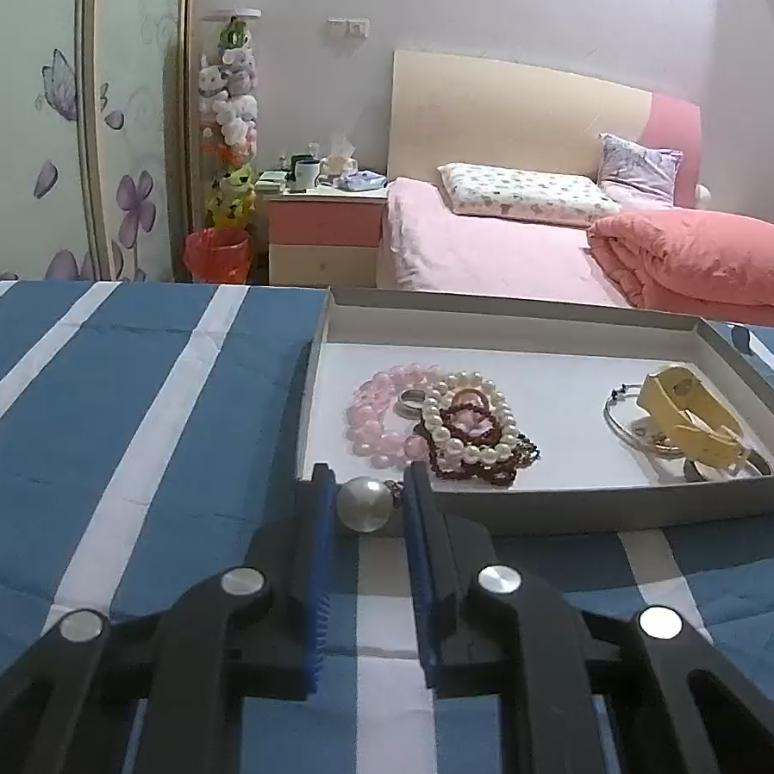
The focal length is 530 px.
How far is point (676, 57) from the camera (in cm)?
189.5
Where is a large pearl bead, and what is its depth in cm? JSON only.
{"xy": [365, 502], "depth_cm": 11.8}
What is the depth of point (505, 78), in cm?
194.8
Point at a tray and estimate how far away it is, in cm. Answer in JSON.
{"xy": [631, 505], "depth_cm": 22.4}
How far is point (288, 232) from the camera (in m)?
1.974
